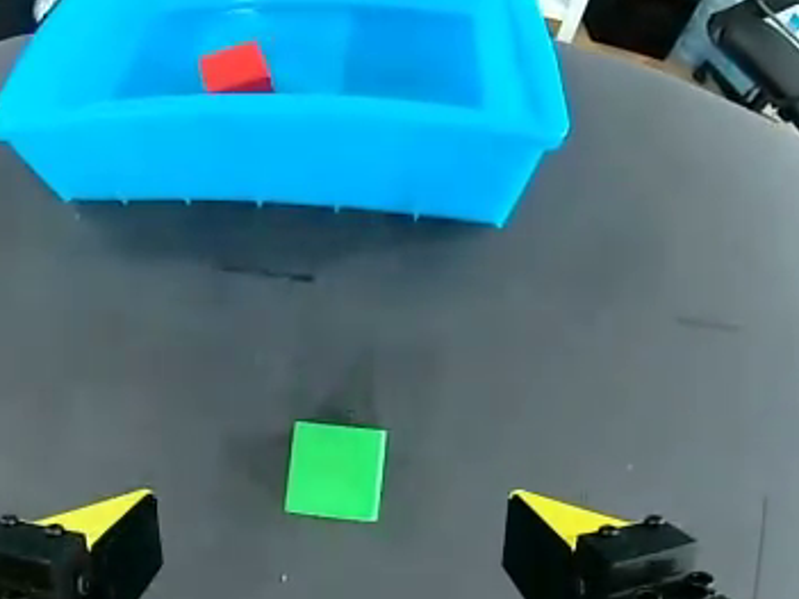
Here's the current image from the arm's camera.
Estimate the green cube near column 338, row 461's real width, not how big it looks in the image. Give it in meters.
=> 0.029 m
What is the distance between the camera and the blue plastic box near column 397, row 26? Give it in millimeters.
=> 235 mm
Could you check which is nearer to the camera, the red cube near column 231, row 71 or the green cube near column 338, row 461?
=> the green cube
